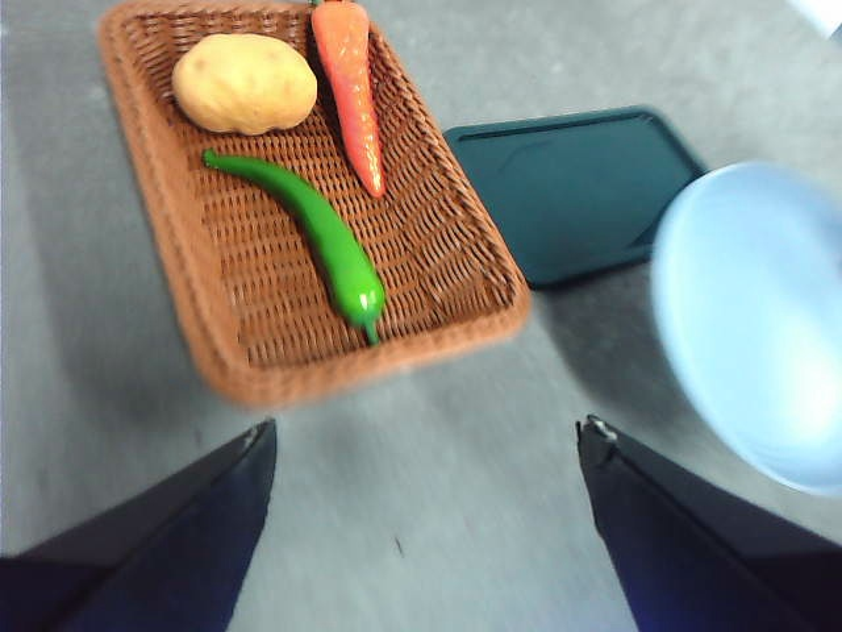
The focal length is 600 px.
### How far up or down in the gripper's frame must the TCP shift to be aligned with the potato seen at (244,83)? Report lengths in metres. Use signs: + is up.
0.077

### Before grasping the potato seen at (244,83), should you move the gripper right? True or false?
False

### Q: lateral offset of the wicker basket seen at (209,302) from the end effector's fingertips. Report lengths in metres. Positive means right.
-0.112

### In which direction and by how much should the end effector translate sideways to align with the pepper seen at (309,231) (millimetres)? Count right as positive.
-75

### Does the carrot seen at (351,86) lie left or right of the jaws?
left

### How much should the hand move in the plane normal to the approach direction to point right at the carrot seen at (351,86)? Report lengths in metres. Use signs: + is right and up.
[-0.055, 0.076]

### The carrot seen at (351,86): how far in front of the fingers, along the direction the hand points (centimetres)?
33.4

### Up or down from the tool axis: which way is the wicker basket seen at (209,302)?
down

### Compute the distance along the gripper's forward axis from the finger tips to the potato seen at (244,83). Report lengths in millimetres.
296

